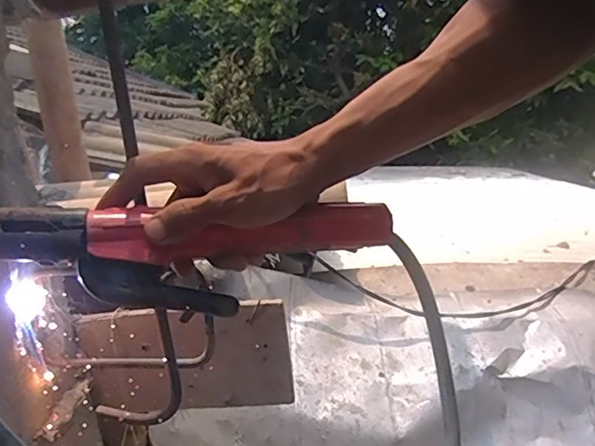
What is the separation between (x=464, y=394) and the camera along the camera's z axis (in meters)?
1.365

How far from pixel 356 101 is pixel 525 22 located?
115mm

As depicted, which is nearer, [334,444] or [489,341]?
[334,444]

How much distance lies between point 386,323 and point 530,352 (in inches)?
15.36

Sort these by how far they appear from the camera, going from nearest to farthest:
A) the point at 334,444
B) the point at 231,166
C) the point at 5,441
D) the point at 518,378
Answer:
the point at 5,441, the point at 231,166, the point at 334,444, the point at 518,378

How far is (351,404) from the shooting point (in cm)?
132.6

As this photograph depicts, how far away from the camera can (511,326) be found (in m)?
1.524

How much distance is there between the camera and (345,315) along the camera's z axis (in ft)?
5.013

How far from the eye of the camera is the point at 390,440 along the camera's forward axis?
129.8cm

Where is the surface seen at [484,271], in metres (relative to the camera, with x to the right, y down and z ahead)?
(0.633, 0.172, 1.827)

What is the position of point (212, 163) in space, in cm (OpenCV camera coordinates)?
(-5.5, -3.8, 33.4)

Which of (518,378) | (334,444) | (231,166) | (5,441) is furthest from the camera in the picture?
(518,378)

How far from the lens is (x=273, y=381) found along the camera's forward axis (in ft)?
1.505

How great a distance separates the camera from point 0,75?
355mm

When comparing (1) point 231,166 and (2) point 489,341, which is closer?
(1) point 231,166

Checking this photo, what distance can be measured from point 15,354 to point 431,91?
13.63 inches

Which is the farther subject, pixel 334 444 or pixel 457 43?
pixel 334 444

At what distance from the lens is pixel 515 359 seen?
1.441 m

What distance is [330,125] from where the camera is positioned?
354 millimetres

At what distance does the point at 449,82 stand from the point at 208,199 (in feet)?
0.604

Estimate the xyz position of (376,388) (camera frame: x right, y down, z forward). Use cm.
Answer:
(21.1, 44.5, 137.4)

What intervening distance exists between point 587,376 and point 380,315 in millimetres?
549

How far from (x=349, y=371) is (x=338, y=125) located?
1.152 metres
